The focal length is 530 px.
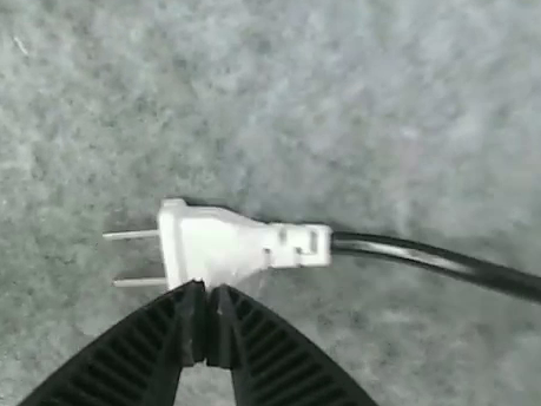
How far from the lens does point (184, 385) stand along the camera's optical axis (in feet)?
0.51

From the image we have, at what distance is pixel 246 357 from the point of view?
4.01 inches

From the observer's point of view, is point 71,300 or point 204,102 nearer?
point 204,102

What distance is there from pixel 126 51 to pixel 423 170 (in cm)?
7.0

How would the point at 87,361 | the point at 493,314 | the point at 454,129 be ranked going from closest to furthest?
the point at 87,361 < the point at 454,129 < the point at 493,314

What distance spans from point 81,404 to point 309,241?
61mm

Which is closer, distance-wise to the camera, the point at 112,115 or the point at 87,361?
the point at 87,361

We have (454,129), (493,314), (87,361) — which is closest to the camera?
(87,361)

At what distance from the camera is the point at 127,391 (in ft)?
0.30

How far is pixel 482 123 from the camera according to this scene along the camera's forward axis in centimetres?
11.5

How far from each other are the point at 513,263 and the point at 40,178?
0.12 meters

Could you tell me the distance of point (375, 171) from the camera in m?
0.12

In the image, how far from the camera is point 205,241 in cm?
12.5

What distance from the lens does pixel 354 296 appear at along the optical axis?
0.451ft

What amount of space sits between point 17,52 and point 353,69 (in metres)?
0.07

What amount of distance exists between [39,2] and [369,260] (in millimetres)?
95

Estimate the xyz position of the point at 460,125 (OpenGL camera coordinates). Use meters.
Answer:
(0.040, 0.016, -0.116)

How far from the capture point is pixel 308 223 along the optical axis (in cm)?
12.9

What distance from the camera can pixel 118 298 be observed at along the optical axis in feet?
0.47

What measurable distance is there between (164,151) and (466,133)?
6.7 cm

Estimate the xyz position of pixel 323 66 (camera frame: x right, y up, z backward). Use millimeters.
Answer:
(11, 28, -112)

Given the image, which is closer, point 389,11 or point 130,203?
point 389,11

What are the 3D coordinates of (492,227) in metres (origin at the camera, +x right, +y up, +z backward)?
(0.051, -0.006, -0.126)
